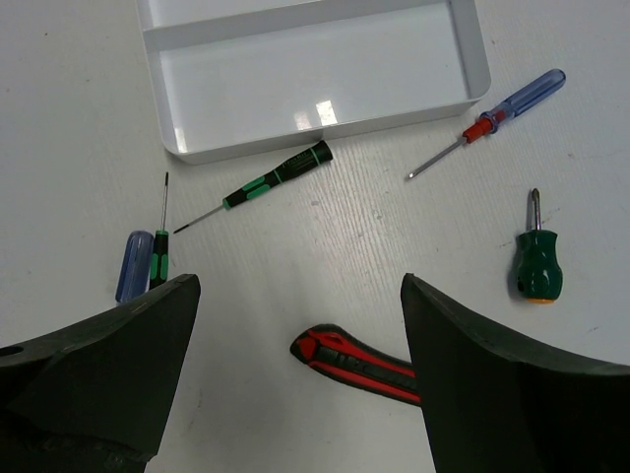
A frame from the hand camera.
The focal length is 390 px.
1. For this image, determine the depth of point (370, 284).
0.331 metres
2. the depth at point (152, 199)?
0.325 metres
3. Is it more than 0.21 metres from the camera to point (449, 327)? Reply YES or NO.
NO
4. Has point (481, 240) got more than 0.2 metres of space between it and the camera? Reply YES or NO.
YES
5. How far into the scene is point (547, 316), counting from the camera?
0.338 metres
6. Find the distance between point (157, 344) and the camera.
0.113 metres
7. Using depth, how far is point (152, 199) from point (449, 327)?
0.290 metres
8. Please determine how far apart point (481, 240) and point (157, 344) are.
0.297 metres
